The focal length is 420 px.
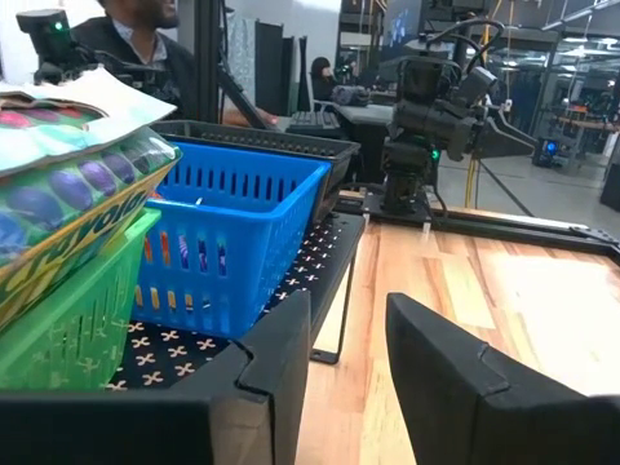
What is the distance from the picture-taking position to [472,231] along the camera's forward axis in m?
0.741

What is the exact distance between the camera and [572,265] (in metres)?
0.651

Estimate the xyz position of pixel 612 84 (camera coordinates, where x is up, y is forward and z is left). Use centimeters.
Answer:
(166.0, 462.2, -340.3)

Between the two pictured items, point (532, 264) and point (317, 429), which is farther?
point (532, 264)

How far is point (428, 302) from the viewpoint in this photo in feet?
1.619

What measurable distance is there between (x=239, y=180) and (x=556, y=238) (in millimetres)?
670

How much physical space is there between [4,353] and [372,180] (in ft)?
3.418

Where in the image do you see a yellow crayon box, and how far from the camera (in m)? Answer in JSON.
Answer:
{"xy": [23, 233], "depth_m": 0.061}

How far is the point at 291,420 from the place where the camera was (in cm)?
7.7

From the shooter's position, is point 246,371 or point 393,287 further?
point 393,287

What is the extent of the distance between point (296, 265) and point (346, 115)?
3.350 ft

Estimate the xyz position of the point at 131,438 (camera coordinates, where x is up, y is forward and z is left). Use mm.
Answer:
(-17, 34, 15)

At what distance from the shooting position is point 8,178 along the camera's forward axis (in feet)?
0.207

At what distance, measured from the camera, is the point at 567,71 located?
15.826ft

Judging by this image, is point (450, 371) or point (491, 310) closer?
point (450, 371)

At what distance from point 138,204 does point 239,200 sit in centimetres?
14.8

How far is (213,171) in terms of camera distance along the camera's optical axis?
0.253m

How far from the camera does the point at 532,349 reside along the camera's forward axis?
424 millimetres

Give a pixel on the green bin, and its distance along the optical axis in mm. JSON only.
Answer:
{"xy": [82, 322], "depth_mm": 101}
